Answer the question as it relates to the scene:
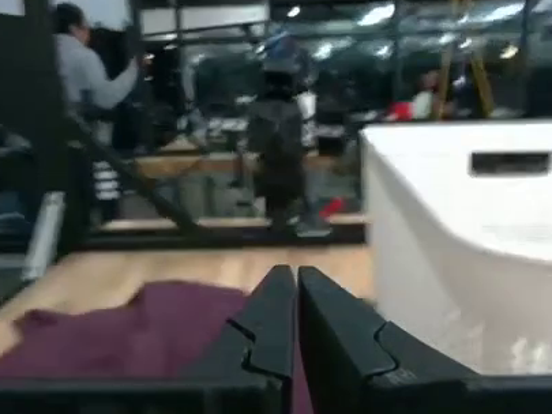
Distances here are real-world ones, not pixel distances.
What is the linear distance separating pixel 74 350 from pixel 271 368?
362 millimetres

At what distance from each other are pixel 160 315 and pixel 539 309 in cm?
37.2

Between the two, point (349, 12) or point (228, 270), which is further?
point (349, 12)

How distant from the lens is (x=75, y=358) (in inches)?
14.02

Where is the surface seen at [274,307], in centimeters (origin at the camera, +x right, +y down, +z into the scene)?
(0.0, 1.8, 8.0)

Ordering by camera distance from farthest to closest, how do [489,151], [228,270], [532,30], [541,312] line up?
[532,30] > [228,270] > [489,151] > [541,312]

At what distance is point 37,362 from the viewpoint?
0.35 metres

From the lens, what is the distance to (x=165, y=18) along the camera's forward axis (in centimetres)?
338.4

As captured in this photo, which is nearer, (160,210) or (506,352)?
(506,352)

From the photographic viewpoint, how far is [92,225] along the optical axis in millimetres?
779

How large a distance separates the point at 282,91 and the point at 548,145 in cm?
31.5

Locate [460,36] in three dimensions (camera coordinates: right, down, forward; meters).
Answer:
(1.404, -1.305, 3.437)

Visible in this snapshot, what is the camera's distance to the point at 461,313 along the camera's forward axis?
0.452 feet

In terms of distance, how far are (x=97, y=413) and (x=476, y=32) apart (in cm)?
394.7

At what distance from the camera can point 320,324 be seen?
0.08 metres

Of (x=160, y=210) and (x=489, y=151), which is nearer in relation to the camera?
(x=489, y=151)

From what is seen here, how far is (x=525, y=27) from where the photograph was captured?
10.968 feet

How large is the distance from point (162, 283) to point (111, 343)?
3.91 inches

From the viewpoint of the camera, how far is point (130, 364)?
258 mm

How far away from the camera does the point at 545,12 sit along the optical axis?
3.30m

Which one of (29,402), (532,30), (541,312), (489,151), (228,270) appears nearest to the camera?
(29,402)

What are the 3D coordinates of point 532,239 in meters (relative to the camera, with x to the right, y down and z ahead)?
(0.258, 0.032, 0.450)

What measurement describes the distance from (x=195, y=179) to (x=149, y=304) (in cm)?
123.1
